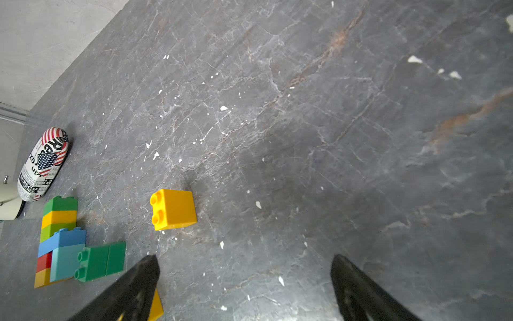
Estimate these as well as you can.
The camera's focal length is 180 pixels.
Estimate the distance from the fingertips to the blue brick at (65, 237). (Unit: m) Digits only.
0.311
gripper pushed 0.2 meters where it points... still short of the green brick at (57, 204)?
no
how much left or right till im lined up with the green brick at (57, 204)
(Unit: m) Digits only. Count right as positive.
-0.303
